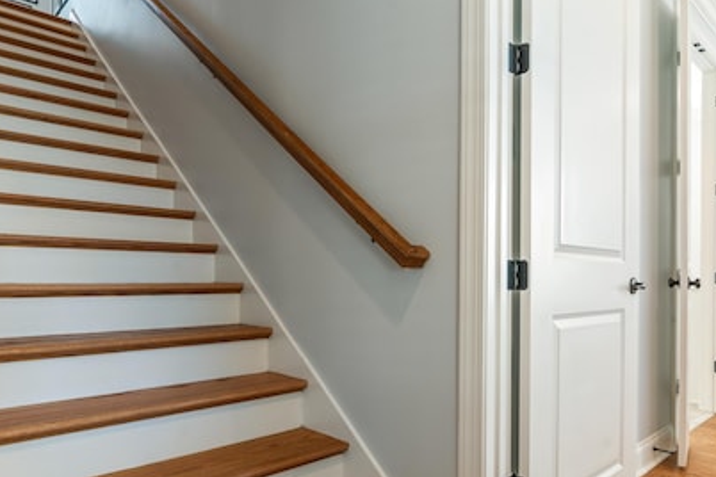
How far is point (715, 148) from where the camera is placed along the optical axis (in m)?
2.98

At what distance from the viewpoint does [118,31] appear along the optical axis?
3680 mm

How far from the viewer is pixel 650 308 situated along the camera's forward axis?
219 cm

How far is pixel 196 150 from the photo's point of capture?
2681mm

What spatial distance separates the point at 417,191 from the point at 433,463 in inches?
30.6

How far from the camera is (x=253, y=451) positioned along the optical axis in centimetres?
154

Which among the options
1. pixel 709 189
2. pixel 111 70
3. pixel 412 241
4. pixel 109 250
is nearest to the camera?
pixel 412 241

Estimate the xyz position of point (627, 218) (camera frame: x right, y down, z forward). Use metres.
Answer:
(1.00, -0.08, 1.71)

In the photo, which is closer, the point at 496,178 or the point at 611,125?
the point at 496,178

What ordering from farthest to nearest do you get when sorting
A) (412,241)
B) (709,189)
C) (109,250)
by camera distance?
(709,189) → (109,250) → (412,241)

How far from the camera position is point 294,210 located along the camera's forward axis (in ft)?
6.42

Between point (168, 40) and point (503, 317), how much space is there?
99.2 inches

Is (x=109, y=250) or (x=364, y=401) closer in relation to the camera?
(x=364, y=401)

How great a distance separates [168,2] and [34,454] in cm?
249

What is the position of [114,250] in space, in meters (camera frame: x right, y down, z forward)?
(-0.94, 0.06, 2.17)

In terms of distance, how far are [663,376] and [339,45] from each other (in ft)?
6.98

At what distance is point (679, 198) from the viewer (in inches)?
85.3

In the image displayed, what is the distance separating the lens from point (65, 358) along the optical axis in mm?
1574

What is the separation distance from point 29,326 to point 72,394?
0.33 m

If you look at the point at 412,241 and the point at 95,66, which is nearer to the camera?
the point at 412,241

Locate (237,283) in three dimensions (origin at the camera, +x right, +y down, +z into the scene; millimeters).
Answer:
(-493, 204, 2218)

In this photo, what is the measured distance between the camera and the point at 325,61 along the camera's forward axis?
183cm

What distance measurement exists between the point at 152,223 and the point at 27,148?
64 cm
